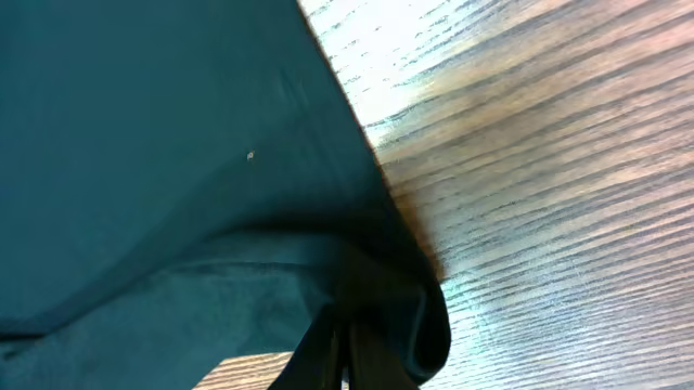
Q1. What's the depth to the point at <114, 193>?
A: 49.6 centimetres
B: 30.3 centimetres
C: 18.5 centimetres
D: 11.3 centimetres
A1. C: 18.5 centimetres

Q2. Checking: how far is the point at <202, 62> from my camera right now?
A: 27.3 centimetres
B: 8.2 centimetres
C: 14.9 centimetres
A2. C: 14.9 centimetres

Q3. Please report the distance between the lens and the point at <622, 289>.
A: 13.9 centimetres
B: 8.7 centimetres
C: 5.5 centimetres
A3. A: 13.9 centimetres

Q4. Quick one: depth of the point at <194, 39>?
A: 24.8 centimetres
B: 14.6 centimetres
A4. B: 14.6 centimetres

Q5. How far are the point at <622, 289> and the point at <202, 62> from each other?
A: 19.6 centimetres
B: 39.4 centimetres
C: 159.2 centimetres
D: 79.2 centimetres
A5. A: 19.6 centimetres

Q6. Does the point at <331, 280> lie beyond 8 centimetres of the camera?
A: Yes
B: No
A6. A: Yes

